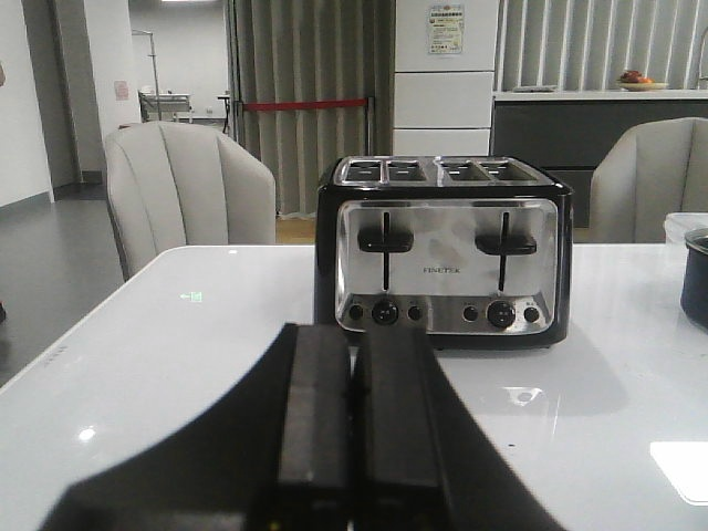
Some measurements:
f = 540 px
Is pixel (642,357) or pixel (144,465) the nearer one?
Pixel (144,465).
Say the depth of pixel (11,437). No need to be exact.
Around 44 cm.
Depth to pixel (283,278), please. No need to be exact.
Around 78 cm.
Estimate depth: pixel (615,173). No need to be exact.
Around 164 cm.
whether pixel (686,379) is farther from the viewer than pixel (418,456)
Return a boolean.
True
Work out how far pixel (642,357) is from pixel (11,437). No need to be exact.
Around 58 cm.
